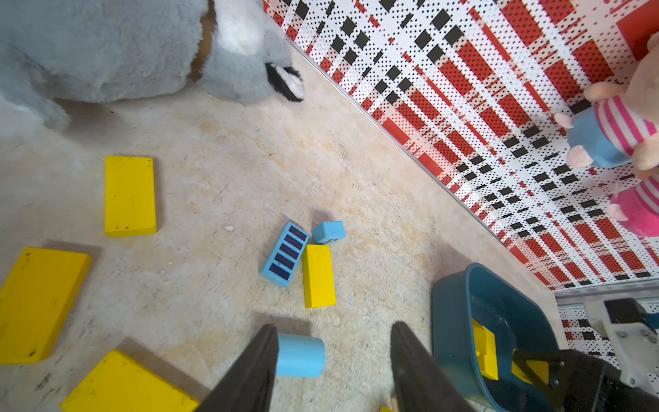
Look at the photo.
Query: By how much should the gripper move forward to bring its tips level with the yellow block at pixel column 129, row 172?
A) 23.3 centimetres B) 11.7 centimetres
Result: B)
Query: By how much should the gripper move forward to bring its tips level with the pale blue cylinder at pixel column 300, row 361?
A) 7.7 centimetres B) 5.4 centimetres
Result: B)
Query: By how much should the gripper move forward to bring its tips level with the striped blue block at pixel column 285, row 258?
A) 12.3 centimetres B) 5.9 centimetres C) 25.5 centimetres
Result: A)
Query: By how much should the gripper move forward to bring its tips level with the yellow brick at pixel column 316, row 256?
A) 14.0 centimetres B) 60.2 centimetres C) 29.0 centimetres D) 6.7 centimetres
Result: A)
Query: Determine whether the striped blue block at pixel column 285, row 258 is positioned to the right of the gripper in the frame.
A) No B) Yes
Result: A)
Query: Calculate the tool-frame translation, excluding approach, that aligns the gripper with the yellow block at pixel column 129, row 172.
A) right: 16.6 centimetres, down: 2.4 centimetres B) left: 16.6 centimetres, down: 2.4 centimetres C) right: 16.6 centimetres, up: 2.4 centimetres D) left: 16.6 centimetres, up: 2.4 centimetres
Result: D)
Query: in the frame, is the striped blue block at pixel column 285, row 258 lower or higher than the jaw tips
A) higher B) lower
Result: A)
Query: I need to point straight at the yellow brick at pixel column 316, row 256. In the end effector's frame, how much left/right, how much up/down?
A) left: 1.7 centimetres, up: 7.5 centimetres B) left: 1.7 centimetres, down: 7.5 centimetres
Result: B)
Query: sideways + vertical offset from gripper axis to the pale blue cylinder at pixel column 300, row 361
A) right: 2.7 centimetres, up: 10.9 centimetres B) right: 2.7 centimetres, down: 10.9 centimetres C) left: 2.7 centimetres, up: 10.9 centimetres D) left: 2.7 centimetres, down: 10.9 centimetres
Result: D)
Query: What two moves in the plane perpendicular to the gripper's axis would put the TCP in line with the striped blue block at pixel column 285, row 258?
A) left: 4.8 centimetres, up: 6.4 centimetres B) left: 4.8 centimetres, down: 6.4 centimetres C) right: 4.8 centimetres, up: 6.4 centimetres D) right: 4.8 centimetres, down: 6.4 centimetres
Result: B)
